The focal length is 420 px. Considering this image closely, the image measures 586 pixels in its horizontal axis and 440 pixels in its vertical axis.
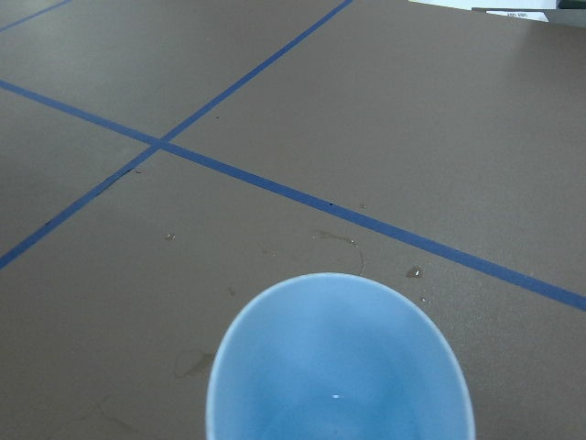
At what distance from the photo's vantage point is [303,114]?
0.395 m

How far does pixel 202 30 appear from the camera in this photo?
1.767 feet

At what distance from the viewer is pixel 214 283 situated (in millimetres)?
267

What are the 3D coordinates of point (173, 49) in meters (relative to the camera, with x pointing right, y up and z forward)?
(-0.143, 0.202, 0.506)

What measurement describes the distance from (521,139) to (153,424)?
13.35 inches

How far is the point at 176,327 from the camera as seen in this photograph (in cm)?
24.7

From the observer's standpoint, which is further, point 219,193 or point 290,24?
point 290,24

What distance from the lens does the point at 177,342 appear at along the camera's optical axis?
0.788 ft

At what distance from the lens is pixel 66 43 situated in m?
0.539

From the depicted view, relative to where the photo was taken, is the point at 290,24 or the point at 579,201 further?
the point at 290,24

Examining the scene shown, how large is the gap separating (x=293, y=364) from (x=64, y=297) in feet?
0.564

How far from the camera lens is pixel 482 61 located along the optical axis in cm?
44.3

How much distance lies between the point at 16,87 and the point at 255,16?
30.1cm

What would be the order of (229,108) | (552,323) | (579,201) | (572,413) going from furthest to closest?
(229,108), (579,201), (552,323), (572,413)

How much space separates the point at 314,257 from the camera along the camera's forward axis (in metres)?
0.277

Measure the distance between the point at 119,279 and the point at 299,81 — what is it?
0.271m

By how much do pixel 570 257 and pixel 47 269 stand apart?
0.341m

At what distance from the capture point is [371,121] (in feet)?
1.247

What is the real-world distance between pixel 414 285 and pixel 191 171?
0.644 ft

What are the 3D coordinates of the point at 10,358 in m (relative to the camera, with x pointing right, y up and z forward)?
(-0.161, -0.080, 0.239)

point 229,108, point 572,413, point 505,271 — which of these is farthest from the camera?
point 229,108

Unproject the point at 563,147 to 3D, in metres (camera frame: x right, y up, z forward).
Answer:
(0.219, 0.058, 0.340)

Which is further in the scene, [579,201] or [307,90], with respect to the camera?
[307,90]
